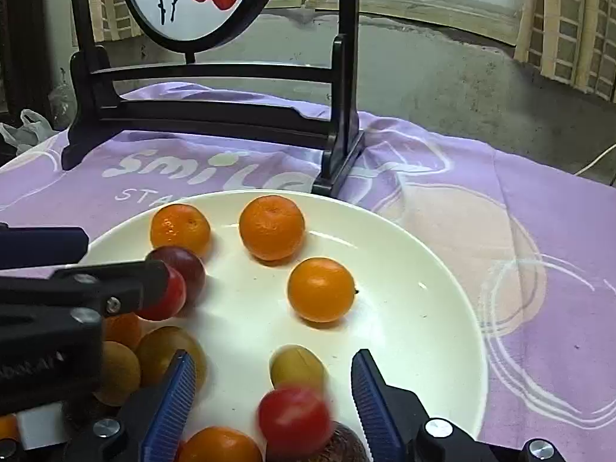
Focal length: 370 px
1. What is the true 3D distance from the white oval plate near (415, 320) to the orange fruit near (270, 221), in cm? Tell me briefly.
They're about 11.3 cm apart.
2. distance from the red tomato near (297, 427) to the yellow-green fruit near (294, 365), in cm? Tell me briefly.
Somewhere around 5.6 cm.
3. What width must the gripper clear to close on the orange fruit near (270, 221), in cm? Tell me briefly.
Maybe 4.5 cm.
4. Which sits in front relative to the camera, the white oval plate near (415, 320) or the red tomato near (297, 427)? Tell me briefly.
The red tomato is nearer the lens.
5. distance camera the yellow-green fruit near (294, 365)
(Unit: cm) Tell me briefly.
It's 17.3 cm away.
